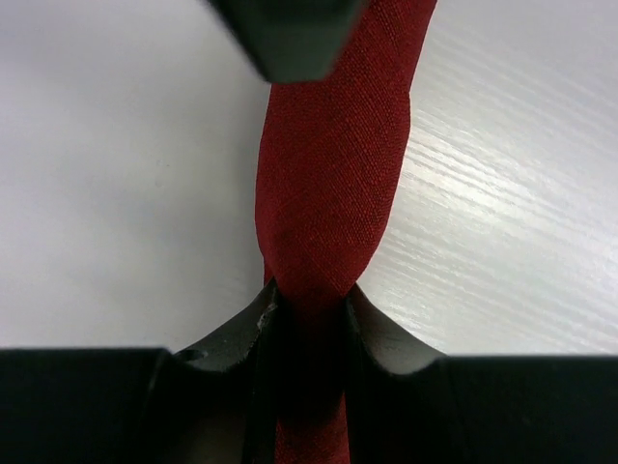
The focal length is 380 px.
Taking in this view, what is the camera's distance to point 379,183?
0.117 m

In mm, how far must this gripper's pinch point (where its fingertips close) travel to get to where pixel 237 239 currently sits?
34

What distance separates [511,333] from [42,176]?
205 millimetres

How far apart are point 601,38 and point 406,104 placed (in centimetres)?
9.4

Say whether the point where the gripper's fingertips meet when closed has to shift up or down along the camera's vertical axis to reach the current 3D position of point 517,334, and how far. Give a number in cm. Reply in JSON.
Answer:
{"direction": "down", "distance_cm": 2.5}

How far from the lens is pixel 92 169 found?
0.149 metres

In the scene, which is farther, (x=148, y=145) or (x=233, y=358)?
(x=148, y=145)

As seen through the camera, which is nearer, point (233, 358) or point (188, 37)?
point (233, 358)

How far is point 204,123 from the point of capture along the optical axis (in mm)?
148

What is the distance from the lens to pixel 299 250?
0.118 metres

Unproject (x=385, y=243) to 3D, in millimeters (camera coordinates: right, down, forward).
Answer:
(29, 4, 156)

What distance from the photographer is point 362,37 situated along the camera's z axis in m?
0.107

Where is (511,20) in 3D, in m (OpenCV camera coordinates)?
(0.075, -0.082, 0.143)

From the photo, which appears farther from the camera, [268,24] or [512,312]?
[512,312]

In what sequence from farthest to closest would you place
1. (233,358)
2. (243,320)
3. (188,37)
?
(188,37) → (243,320) → (233,358)

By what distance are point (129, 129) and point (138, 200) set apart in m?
0.028

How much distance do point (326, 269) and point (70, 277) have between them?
0.112 meters

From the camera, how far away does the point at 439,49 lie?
145 millimetres

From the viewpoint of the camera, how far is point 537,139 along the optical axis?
0.494 ft

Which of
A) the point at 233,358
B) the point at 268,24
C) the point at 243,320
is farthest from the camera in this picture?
the point at 243,320

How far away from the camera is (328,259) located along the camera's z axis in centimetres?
11.8

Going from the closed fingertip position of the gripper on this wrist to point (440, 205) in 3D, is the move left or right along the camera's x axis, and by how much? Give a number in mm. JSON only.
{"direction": "right", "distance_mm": 53}

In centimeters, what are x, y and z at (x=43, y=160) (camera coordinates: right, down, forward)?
(-10.7, -2.9, 14.8)

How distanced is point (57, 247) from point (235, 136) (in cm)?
8.6

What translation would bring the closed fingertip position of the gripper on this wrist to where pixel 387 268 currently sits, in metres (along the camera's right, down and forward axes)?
(0.032, -0.004, 0.008)

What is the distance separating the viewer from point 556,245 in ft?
0.517

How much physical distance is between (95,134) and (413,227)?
0.434ft
